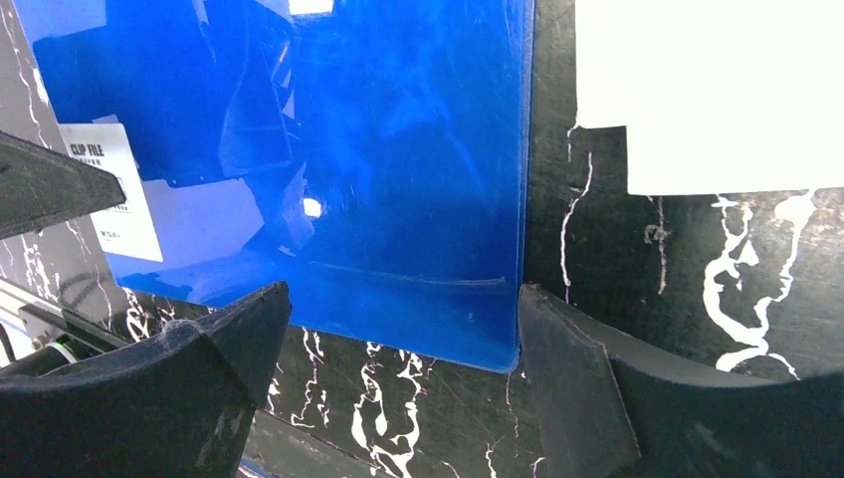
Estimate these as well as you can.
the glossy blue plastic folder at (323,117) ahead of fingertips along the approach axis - 5.8 centimetres
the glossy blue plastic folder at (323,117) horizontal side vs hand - left
